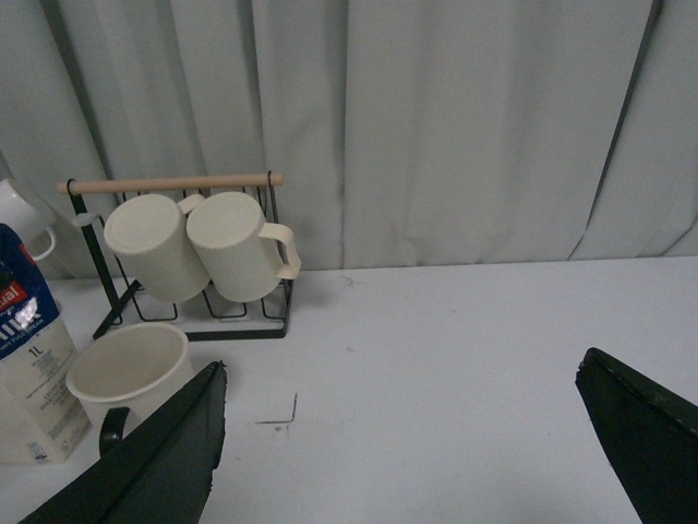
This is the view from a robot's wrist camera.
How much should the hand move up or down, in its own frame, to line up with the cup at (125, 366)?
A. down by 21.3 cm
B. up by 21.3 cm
A
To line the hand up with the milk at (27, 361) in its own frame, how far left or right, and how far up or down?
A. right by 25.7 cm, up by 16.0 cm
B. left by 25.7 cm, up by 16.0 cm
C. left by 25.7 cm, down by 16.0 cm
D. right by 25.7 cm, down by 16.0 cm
C
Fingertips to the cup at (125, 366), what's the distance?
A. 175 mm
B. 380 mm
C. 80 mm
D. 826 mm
B
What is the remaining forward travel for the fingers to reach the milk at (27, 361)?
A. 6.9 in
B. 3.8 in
A
